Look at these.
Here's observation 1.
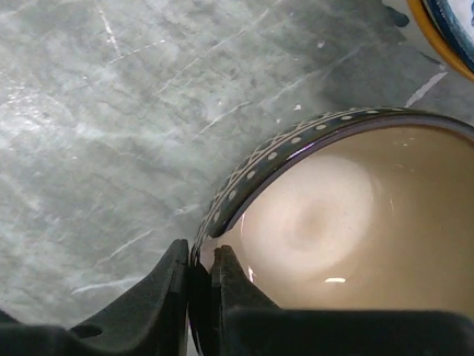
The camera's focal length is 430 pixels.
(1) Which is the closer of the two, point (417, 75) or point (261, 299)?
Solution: Point (261, 299)
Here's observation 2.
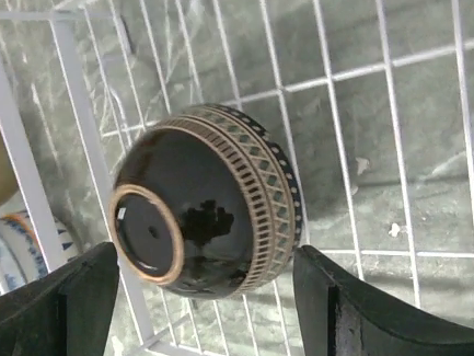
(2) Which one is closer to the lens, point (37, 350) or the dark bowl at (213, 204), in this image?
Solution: Point (37, 350)
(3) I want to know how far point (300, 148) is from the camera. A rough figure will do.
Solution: 27 cm
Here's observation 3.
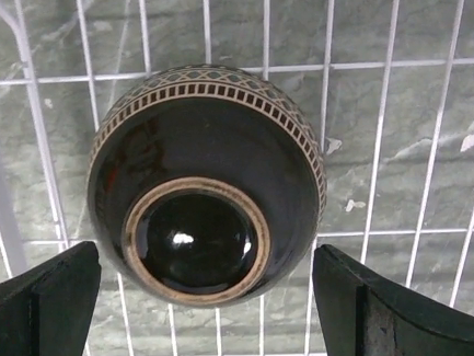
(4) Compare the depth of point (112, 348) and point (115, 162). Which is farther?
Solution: Point (112, 348)
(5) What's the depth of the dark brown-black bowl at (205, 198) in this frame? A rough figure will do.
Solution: 15 cm
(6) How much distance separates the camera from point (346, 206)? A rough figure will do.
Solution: 27 cm
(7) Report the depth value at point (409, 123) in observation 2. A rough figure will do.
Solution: 23 cm
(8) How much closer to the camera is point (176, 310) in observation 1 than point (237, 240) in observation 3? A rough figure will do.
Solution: 7 cm
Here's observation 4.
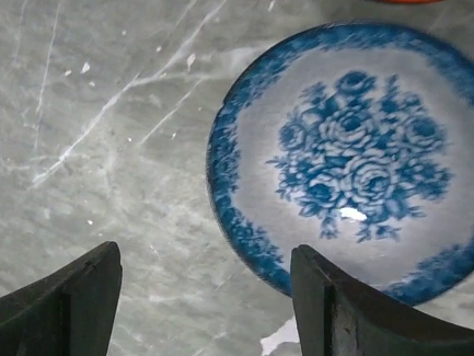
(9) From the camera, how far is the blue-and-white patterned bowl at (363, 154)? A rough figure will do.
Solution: 21 cm
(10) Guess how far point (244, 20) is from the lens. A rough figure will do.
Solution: 23 cm
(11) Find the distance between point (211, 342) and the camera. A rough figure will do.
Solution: 30 cm
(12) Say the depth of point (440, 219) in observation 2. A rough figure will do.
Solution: 23 cm
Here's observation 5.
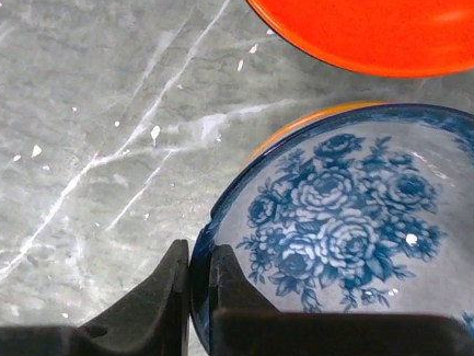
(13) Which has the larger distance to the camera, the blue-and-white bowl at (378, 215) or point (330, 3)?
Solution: The blue-and-white bowl at (378, 215)
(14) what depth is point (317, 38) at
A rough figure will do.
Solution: 12 cm
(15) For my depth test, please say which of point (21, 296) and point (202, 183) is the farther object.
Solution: Point (21, 296)
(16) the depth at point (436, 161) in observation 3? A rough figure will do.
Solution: 26 cm
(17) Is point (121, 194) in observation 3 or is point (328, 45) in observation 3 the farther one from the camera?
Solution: Point (328, 45) in observation 3
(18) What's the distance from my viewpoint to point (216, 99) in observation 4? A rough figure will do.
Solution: 25 cm
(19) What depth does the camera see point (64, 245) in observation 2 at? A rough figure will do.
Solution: 43 cm
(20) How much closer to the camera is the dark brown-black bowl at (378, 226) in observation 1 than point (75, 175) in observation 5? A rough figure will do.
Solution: 5 cm
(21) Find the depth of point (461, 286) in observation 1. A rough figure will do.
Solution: 16 cm
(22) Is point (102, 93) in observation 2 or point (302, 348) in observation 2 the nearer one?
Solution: Point (302, 348) in observation 2
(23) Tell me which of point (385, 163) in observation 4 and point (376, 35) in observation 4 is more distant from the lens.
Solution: Point (385, 163) in observation 4
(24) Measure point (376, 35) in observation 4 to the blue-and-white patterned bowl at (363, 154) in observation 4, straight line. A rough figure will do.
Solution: 7 cm
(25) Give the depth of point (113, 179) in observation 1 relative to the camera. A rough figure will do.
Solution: 18 cm
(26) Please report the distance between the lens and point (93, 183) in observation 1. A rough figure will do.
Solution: 18 cm
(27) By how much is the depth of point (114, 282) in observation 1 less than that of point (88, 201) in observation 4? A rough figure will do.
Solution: 9 cm
